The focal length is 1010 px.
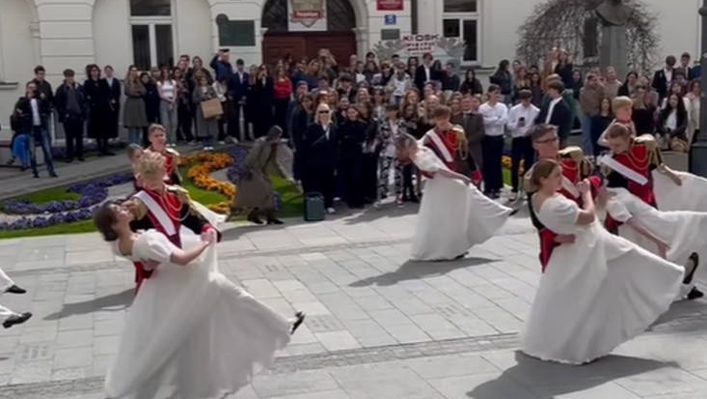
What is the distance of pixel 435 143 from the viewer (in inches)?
489

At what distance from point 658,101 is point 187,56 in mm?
10513

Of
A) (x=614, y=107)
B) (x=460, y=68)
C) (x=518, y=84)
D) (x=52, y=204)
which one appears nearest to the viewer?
(x=614, y=107)

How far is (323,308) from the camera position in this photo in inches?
395

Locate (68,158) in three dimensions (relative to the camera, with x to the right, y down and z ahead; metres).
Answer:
(-6.08, -0.87, 21.48)

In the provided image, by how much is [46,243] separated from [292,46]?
1234 centimetres

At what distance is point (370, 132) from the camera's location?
54.9ft

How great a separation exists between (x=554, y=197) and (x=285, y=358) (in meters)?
2.54

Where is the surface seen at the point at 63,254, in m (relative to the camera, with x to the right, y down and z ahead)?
(-3.95, 0.75, 13.65)

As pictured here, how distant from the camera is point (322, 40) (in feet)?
84.6

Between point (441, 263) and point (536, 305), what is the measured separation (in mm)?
4122

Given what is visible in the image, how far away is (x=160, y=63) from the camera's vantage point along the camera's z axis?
80.0 feet

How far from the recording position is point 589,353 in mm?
7905

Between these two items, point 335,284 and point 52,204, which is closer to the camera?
point 335,284

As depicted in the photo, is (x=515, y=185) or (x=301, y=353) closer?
(x=301, y=353)

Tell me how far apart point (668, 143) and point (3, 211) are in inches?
448

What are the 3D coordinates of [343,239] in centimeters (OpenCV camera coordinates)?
(-14, 55, 1417)

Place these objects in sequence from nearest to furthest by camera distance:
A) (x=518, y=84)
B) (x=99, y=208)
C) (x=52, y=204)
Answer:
(x=99, y=208) → (x=52, y=204) → (x=518, y=84)

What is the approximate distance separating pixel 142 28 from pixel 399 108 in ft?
31.1

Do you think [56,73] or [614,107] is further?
[56,73]

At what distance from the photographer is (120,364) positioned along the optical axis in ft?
23.2

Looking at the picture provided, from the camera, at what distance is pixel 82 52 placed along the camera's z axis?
76.6ft

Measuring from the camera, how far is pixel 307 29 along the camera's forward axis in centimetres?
2560
